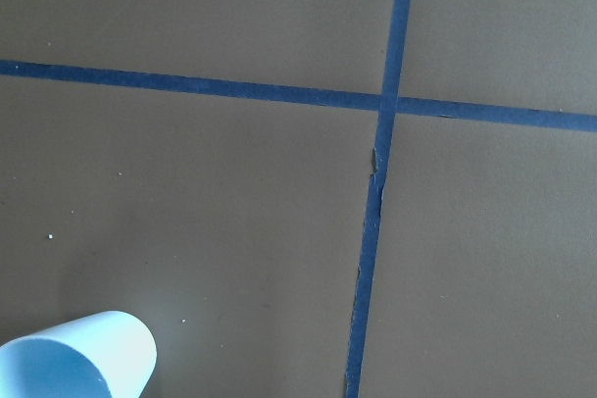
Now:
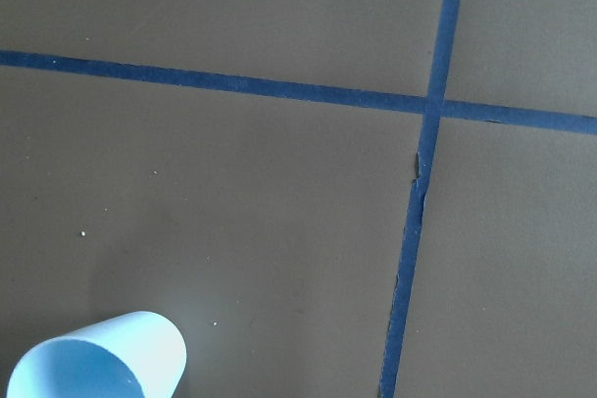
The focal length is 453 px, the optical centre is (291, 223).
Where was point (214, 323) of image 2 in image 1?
[183, 321]
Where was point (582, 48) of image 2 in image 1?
[526, 45]
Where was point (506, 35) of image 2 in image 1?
[454, 34]
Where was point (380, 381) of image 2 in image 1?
[346, 371]
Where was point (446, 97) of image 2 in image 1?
[399, 94]
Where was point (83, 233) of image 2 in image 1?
[51, 236]
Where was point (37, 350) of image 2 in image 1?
[4, 350]
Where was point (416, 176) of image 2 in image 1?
[373, 171]
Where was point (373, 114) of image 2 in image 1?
[331, 112]
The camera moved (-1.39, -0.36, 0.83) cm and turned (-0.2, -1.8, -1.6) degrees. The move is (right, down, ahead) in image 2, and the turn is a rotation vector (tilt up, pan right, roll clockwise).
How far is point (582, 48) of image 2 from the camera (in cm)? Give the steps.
Same point in image 1: (526, 45)
Lens distortion: small
Corrected for the turn = (526, 45) rotated by (0.2, 1.8, 1.6) degrees = (550, 47)
Parallax in x = 550 - 582 = -32 px
Pixels from centre = 550 - 291 = 259 px
Depth = (focal length * move right - pixels from centre * move ahead) / parallax = (453 * (-1.39) - 259 * 0.83) / (-32) = (-629.67 - 214.97) / (-32) = -844.64 / (-32) = 26.4 cm
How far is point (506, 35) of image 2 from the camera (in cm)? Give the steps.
Same point in image 1: (454, 34)
Lens distortion: small
Corrected for the turn = (454, 34) rotated by (0.2, 1.8, 1.6) degrees = (476, 35)
Parallax in x = 476 - 506 = -30 px
Pixels from centre = 476 - 291 = 185 px
Depth = (focal length * move right - pixels from centre * move ahead) / parallax = (453 * (-1.39) - 185 * 0.83) / (-30) = (-629.67 - 153.55) / (-30) = -783.22 / (-30) = 26.1 cm
